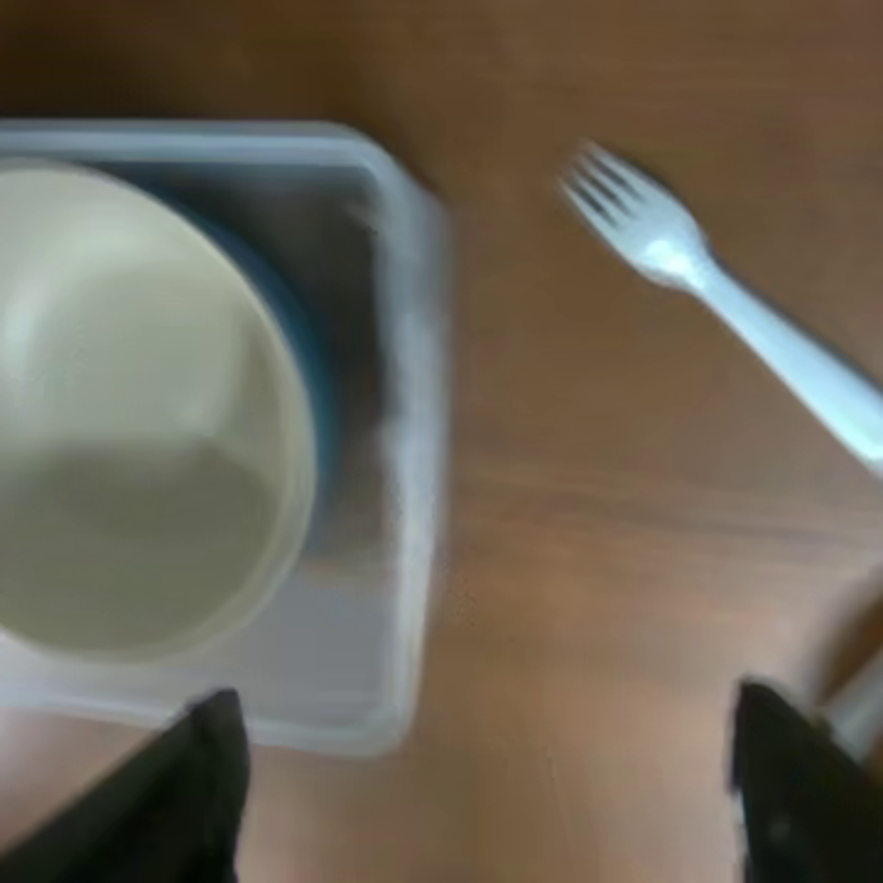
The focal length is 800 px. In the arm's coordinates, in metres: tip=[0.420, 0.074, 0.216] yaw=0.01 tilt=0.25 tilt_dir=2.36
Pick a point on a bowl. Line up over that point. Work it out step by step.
Bowl: at (74, 381)
Where the gripper would land: (576, 388)
Gap right in the picture ≈ -0.221 m
Gap up in the picture ≈ -0.006 m
Picture right, in the arm's axes = (cos(yaw), sin(yaw)) = (cos(0.01), sin(0.01)) = (1.000, 0.010)
Picture up, in the arm's axes = (-sin(yaw), cos(yaw)) = (-0.010, 1.000)
Move = gap right * picture right + gap up * picture up = -0.221 * (1.000, 0.010) + (-0.006) * (-0.010, 1.000) = (-0.221, -0.008) m
Target = tip + move = (0.420, 0.074) + (-0.221, -0.008) = (0.199, 0.066) m
Distance to move = sqrt((-0.221)^2 + (-0.008)^2) = 0.221 m
Already lined up (within 0.02 m)? 0.221 >= 0.02, so no
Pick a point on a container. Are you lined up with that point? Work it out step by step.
Container: at (293, 182)
Where the gripper would land: (576, 388)
Gap right in the picture ≈ -0.112 m
Gap up in the picture ≈ 0.077 m
Picture right, in the arm's axes = (cos(yaw), sin(yaw)) = (cos(0.01), sin(0.01)) = (1.000, 0.010)
Picture up, in the arm's axes = (-sin(yaw), cos(yaw)) = (-0.010, 1.000)
Move = gap right * picture right + gap up * picture up = -0.112 * (1.000, 0.010) + 0.077 * (-0.010, 1.000) = (-0.113, 0.076) m
Target = tip + move = (0.420, 0.074) + (-0.113, 0.076) = (0.307, 0.150) m
Distance to move = sqrt((-0.113)^2 + 0.076^2) = 0.136 m
Lined up (within 0.02 m)? 0.136 >= 0.02, so no
